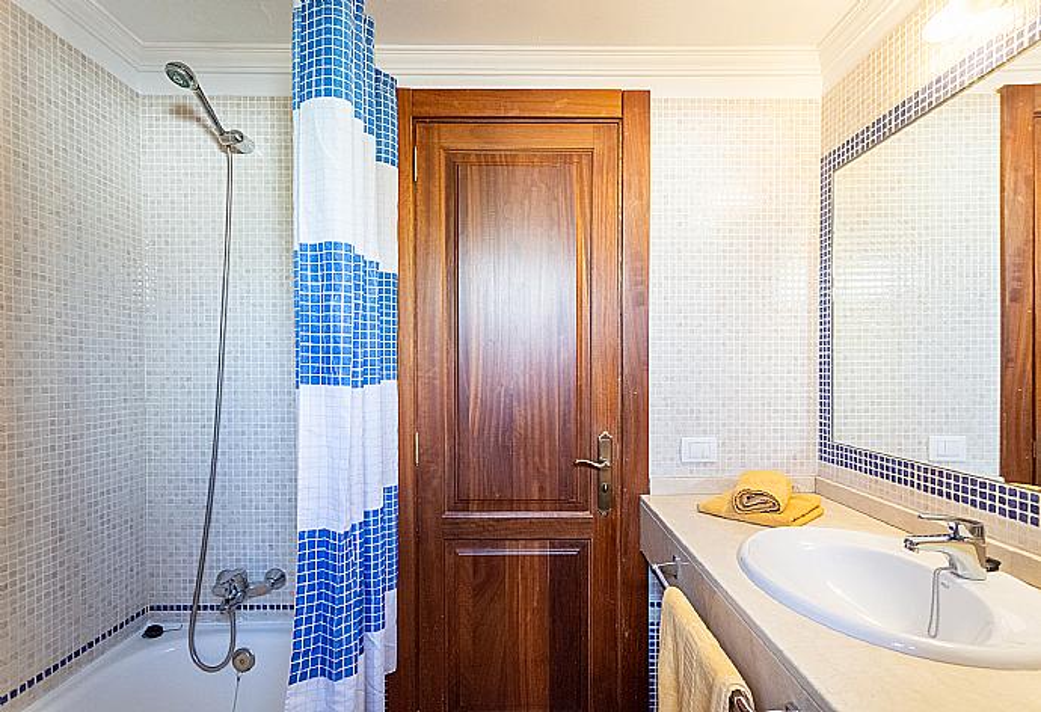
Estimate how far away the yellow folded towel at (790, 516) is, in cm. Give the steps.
Edges: (697, 511), (823, 508)
Real span ≈ 35.9 cm
Apparent span = √((823 − 697)² + (511 − 508)²) = 126 px
Focal length ≈ 690 px
Distance from the camera = focal length × real span / apparent span = 690 × 35.9 / 126 = 196.6 cm
